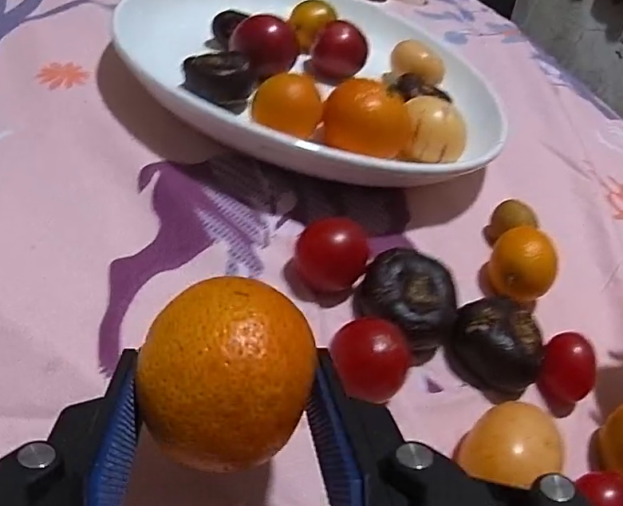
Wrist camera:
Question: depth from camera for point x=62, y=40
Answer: 0.27 m

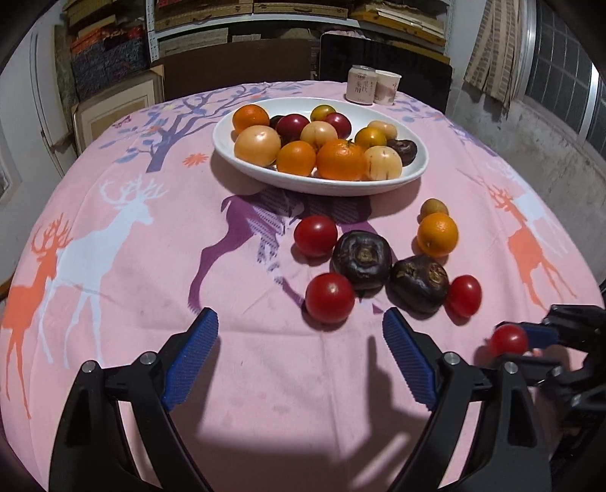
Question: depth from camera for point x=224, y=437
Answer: 0.09 m

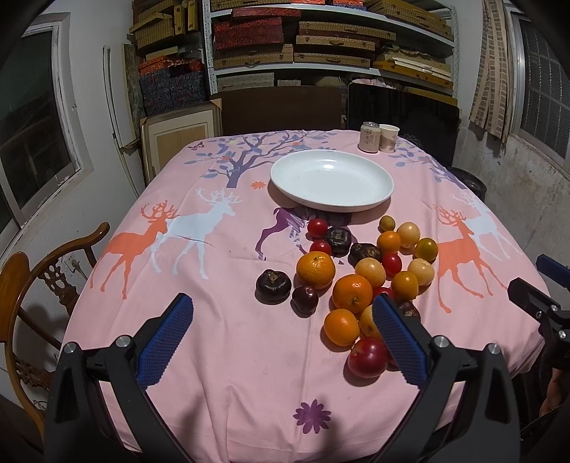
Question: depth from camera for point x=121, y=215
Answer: 1.24 m

